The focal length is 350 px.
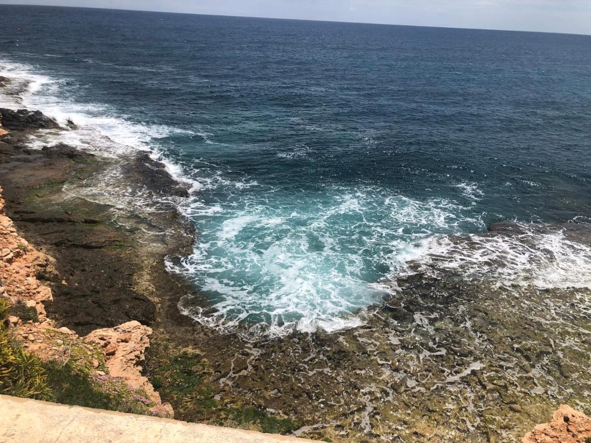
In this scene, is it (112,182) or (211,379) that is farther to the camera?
(112,182)

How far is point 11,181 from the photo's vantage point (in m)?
29.9

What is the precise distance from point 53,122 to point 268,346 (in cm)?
4178

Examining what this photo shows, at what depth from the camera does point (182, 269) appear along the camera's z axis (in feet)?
76.9

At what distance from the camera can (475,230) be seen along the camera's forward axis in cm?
3008

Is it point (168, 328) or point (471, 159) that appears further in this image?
point (471, 159)

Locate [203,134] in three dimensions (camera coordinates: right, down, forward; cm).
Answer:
(-1226, -1161, 4694)

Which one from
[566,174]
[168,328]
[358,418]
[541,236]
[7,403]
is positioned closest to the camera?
[7,403]

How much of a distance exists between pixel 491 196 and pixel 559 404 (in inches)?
915

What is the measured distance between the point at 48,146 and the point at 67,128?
24.2ft

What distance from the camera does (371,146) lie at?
4622 cm

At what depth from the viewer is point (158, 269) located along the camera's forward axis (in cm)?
2305

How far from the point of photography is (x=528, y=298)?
22609 mm

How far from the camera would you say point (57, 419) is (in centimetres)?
907

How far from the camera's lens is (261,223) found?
2952 centimetres

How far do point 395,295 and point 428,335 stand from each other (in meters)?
3.42

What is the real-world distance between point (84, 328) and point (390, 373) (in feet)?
50.6

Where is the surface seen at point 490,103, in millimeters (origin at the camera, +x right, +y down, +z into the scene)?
(36494, -22043, 66062)

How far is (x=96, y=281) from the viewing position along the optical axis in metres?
21.0

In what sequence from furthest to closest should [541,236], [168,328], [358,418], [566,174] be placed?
[566,174]
[541,236]
[168,328]
[358,418]

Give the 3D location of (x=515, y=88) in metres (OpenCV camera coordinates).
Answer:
(49.45, -29.89, 79.31)

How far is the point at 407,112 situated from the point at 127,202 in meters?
47.8

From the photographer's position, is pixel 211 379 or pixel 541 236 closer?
pixel 211 379
